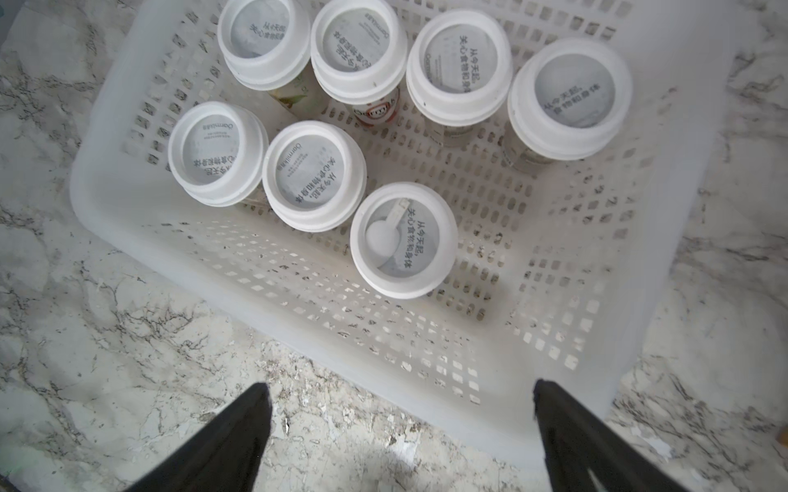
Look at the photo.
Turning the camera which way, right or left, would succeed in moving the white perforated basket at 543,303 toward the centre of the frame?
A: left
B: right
B
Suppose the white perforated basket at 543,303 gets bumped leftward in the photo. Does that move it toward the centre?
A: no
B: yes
B
